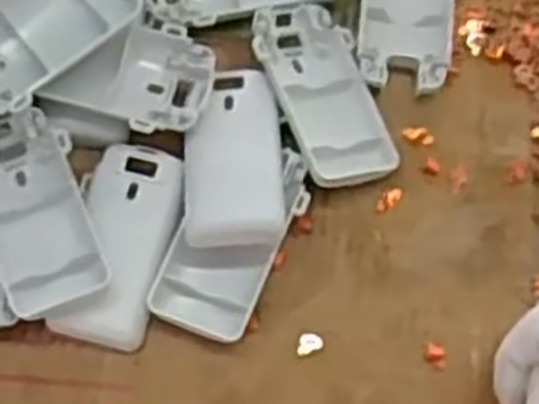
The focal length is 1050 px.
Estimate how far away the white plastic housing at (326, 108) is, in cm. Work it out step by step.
Edge pixels: (284, 8), (365, 184)
Physical size ≈ 9.3 cm
Size in pixels = √((365 − 284)² + (184 − 8)²) = 194 px
Depth = focal length × physical size / size in pixels = 1050 × 9.3 / 194 = 50.3 cm
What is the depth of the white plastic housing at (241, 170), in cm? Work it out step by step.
Edge pixels: (233, 72), (236, 248)
Physical size ≈ 8.2 cm
Size in pixels = √((236 − 233)² + (248 − 72)²) = 176 px
Depth = focal length × physical size / size in pixels = 1050 × 8.2 / 176 = 48.9 cm
